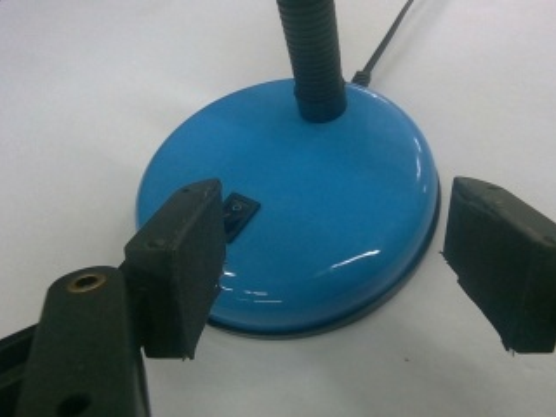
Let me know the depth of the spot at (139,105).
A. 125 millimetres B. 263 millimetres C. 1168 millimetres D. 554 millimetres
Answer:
B. 263 millimetres
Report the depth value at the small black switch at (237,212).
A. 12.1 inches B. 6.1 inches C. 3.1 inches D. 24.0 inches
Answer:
B. 6.1 inches
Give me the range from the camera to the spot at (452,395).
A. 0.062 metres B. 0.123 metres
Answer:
B. 0.123 metres
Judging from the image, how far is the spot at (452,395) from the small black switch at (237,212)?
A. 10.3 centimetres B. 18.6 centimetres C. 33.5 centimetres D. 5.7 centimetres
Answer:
A. 10.3 centimetres
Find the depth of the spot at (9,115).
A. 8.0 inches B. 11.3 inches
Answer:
B. 11.3 inches
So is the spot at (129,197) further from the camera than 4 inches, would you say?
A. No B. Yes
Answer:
B. Yes
